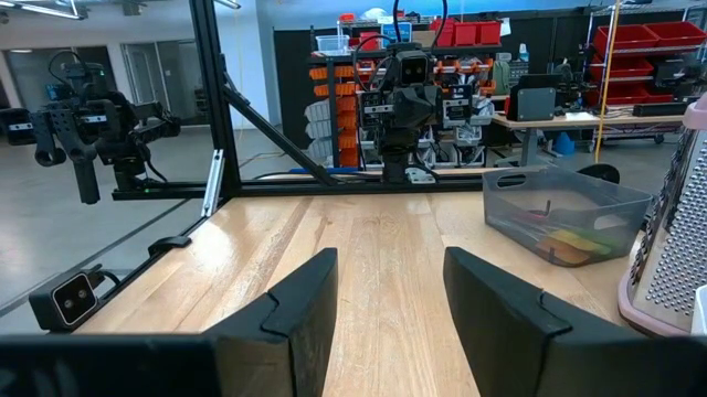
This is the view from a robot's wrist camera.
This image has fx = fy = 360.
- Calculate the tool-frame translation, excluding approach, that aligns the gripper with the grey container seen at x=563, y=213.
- 242 mm right, 112 mm down
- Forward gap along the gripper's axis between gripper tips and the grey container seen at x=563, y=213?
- about 308 mm
